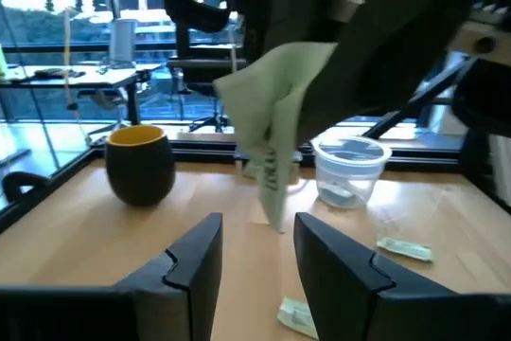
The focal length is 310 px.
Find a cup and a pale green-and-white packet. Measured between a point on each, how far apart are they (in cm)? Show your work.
Cup: pixel (140, 164), depth ≈ 43.0 cm
Pale green-and-white packet: pixel (260, 91), depth ≈ 8.2 cm
Difference across the image ≈ 12.5 cm
Depth difference = 43.0 - 8.2 = 34.8 cm
Total distance = √(difference across the image² + depth difference²) = √(12.5² + 34.8²) = 37.0 cm
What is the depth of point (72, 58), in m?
3.113
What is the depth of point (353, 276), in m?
0.065
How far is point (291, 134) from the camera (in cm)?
8.0
